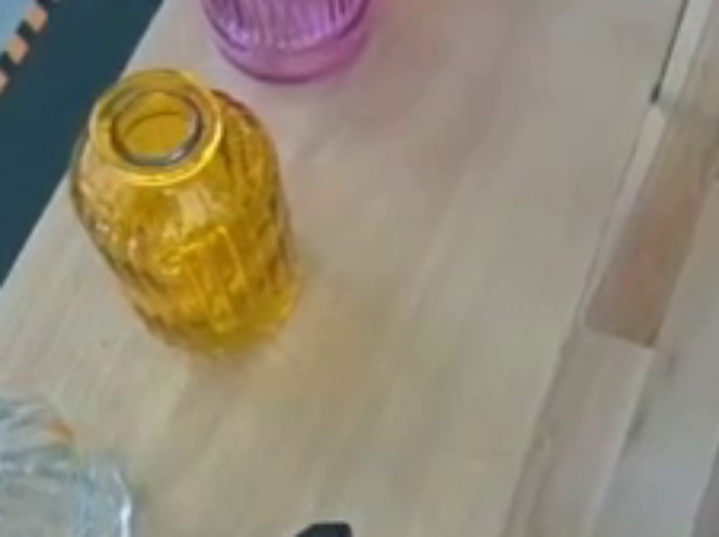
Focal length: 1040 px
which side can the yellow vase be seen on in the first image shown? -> left
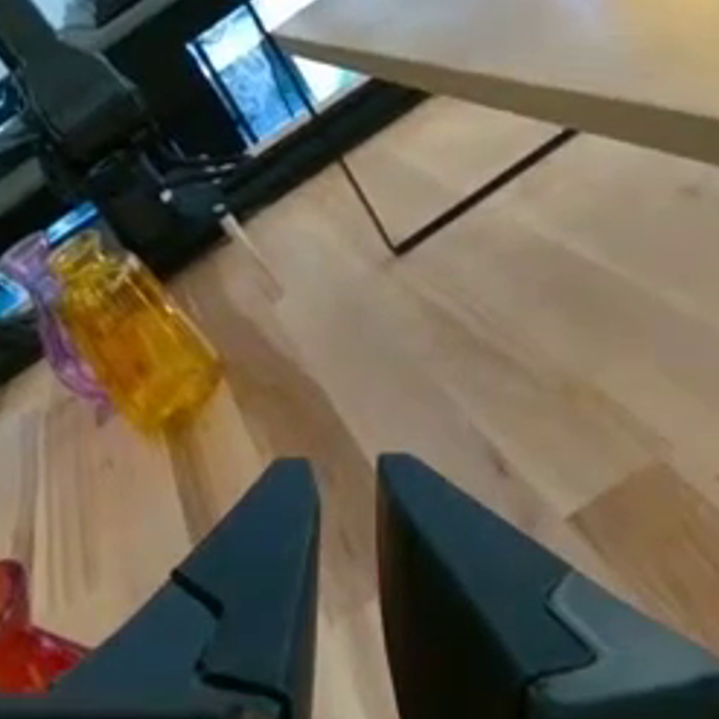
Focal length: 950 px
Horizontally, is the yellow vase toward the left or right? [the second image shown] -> left
